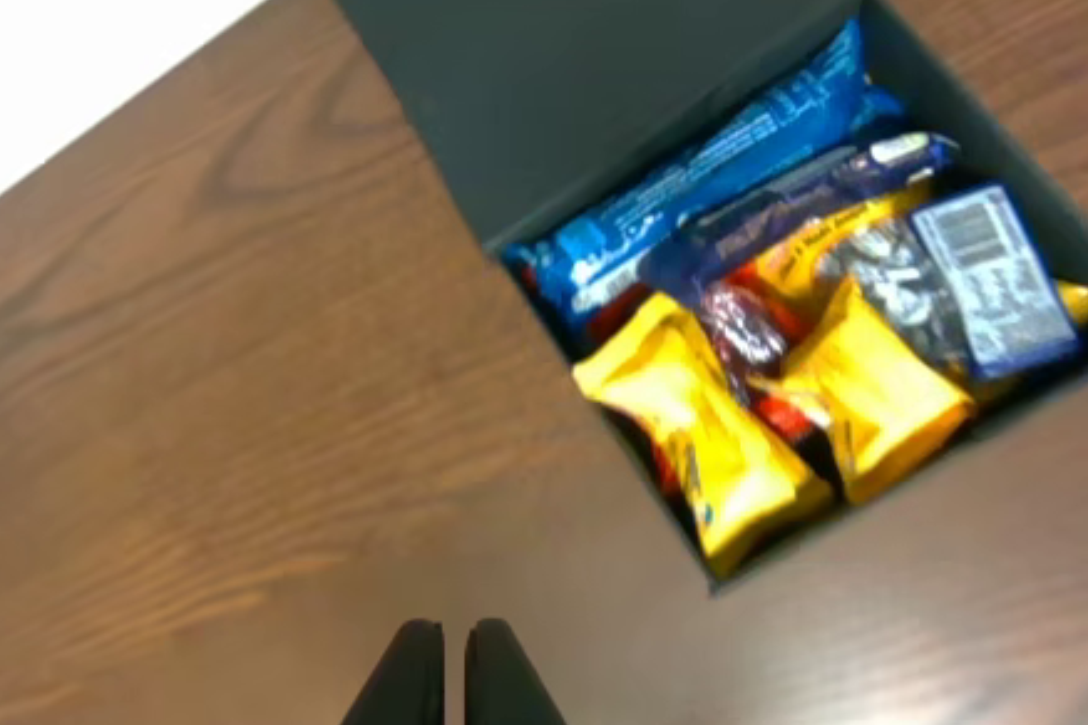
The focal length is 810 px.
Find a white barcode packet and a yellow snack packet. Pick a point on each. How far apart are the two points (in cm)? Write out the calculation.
White barcode packet: pixel (970, 227), depth ≈ 33.0 cm
Yellow snack packet: pixel (654, 373), depth ≈ 34.7 cm
Gap in the image plane ≈ 14.0 cm
Depth gap = 34.7 - 33.0 = 1.7 cm
Total distance = sqrt(gap in the image plane^2 + depth gap^2) = sqrt(14.0^2 + 1.7^2) = 14.1 cm
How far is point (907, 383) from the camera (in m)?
0.323
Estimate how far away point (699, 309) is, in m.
0.363
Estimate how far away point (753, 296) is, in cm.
36.7
